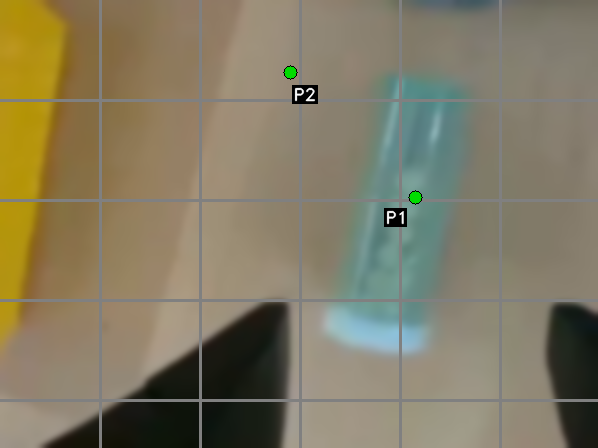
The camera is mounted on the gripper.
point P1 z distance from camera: 6.5 inches
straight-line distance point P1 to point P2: 1.7 inches
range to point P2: 6.8 inches
